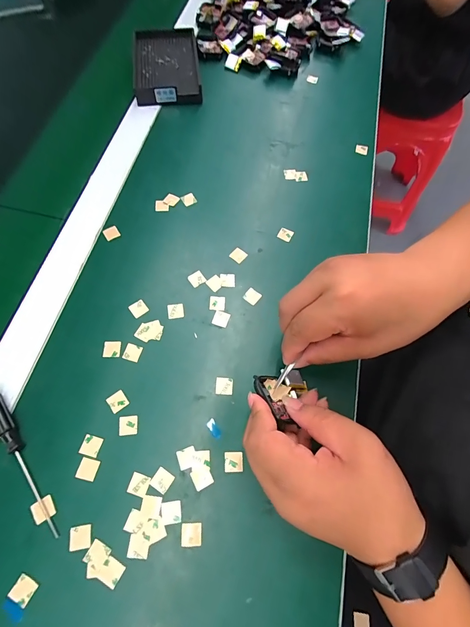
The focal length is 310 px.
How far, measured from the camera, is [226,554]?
24.3 centimetres

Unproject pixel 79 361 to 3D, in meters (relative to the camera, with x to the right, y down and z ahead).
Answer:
(-0.145, 0.045, 0.292)

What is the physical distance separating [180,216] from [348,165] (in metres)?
0.23

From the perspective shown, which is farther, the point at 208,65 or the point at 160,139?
the point at 208,65

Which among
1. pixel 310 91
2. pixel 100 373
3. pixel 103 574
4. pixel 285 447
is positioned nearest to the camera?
pixel 285 447

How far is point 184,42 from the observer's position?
462 mm

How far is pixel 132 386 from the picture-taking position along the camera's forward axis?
287mm

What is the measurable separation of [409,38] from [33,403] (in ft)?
3.23

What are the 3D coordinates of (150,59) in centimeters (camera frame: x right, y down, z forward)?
(-12.1, -36.4, 44.8)

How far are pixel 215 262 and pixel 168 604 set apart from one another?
0.29 metres

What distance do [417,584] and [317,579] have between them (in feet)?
0.26

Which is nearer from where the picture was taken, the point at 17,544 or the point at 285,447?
the point at 285,447

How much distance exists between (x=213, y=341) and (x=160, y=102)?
349 mm

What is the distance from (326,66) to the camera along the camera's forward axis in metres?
0.49

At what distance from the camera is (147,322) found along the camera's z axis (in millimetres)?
312

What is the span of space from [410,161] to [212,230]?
1.33 metres

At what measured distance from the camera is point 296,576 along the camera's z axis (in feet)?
0.79

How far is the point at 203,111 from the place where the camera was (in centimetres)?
43.5

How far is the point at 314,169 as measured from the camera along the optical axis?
402 millimetres

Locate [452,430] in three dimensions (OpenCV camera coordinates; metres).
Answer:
(0.170, 0.091, 0.244)

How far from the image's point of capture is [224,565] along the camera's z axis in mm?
240

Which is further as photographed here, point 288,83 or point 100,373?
point 288,83

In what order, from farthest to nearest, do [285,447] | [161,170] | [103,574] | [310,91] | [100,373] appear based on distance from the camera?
[310,91]
[161,170]
[100,373]
[103,574]
[285,447]
